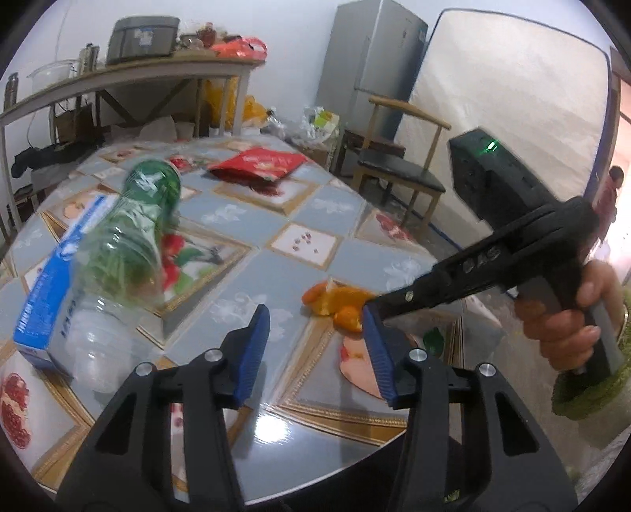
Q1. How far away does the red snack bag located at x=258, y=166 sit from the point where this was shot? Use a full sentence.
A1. The depth of the red snack bag located at x=258, y=166 is 41.2 centimeters.

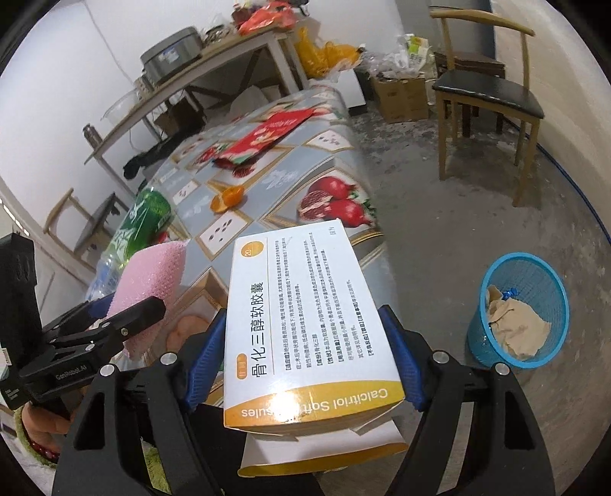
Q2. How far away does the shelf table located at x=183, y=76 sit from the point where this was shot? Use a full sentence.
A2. The depth of the shelf table located at x=183, y=76 is 60.1 centimeters.

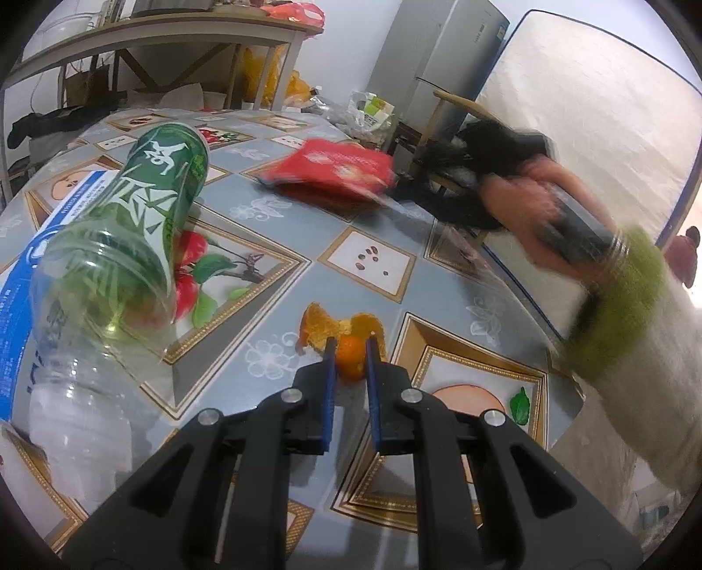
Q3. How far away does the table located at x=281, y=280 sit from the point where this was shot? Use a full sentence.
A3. The depth of the table located at x=281, y=280 is 16.8 centimeters.

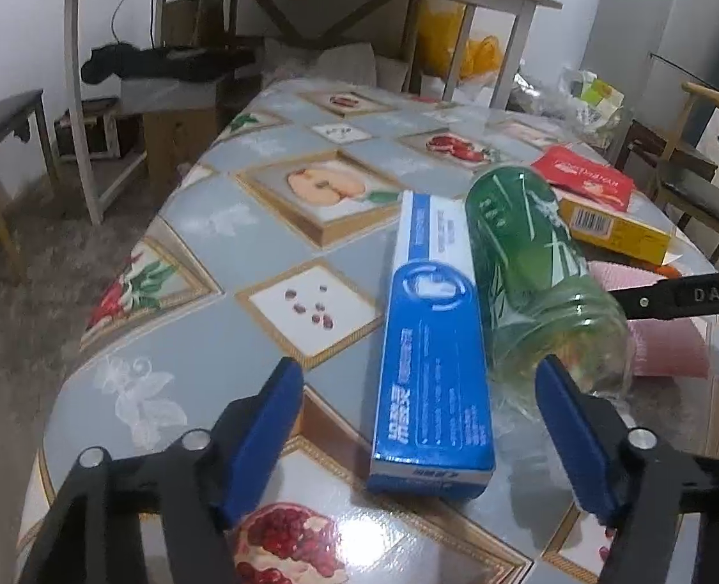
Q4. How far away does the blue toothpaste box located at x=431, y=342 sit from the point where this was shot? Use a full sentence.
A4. The depth of the blue toothpaste box located at x=431, y=342 is 17.2 centimeters.

